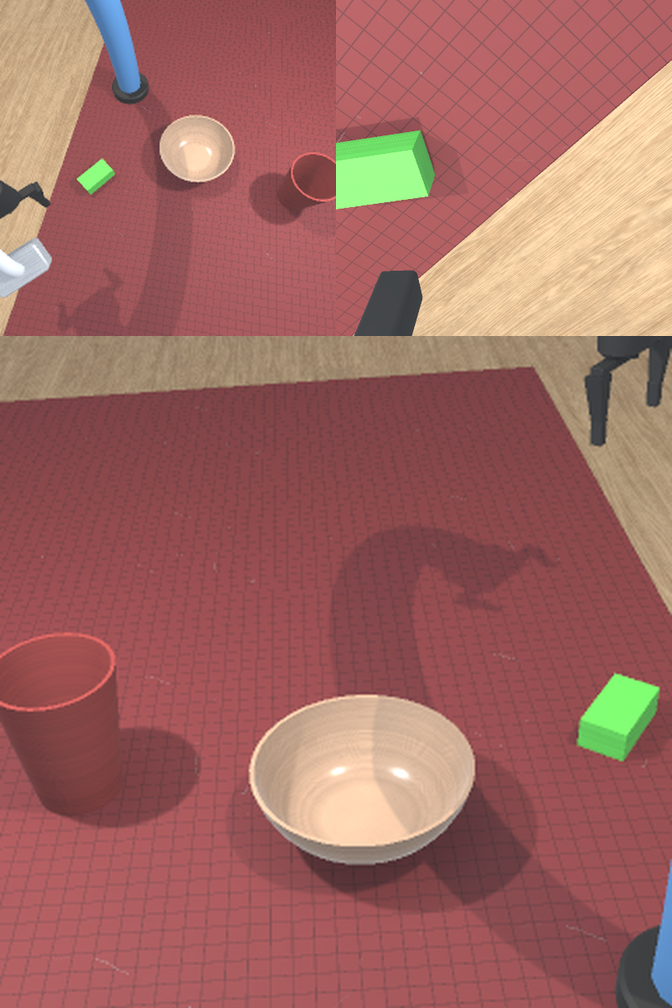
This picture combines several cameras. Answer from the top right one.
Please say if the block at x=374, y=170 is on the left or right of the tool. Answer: left
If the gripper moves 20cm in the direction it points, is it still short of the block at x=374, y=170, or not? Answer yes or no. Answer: no
